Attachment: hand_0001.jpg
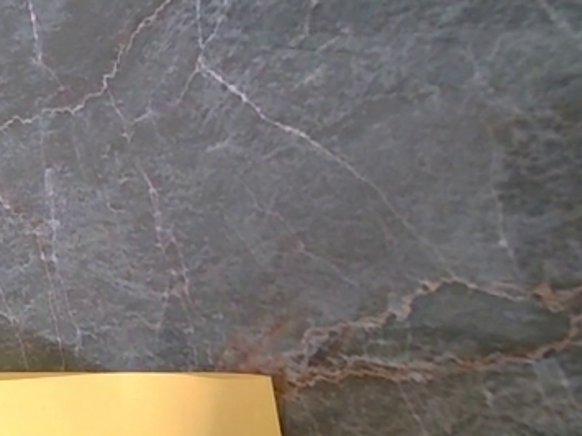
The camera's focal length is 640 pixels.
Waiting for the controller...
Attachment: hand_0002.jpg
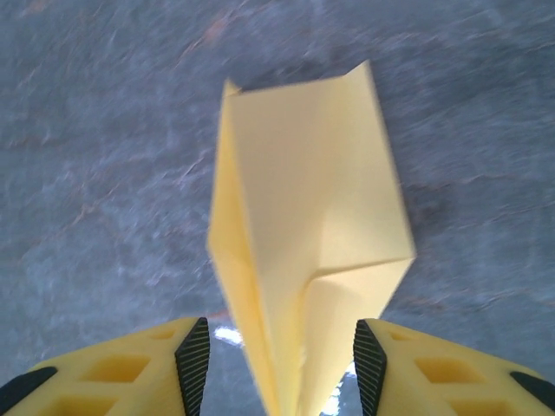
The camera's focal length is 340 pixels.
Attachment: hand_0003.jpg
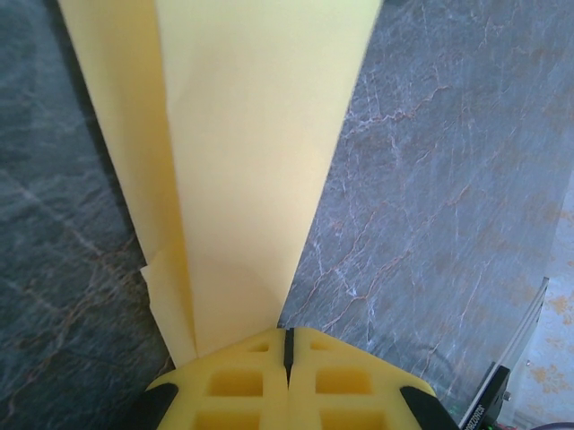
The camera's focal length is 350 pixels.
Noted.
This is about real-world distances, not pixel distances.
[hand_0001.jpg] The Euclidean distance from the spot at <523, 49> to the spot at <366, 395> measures 4.3 cm.
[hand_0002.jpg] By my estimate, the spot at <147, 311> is 22.0 cm from the camera.
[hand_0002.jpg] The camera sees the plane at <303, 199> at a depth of 16.8 cm.
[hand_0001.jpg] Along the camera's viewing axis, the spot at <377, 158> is 7.9 cm out.
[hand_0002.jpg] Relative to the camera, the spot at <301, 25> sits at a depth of 17.9 cm.
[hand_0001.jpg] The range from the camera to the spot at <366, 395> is 8.1 cm.
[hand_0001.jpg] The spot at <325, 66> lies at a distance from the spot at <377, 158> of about 1.3 cm.
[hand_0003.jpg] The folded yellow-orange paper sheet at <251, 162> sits 7.0 cm from the camera.
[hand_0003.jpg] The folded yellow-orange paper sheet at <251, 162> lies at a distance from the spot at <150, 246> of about 2.5 cm.
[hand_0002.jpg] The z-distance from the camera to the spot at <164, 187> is 21.4 cm.
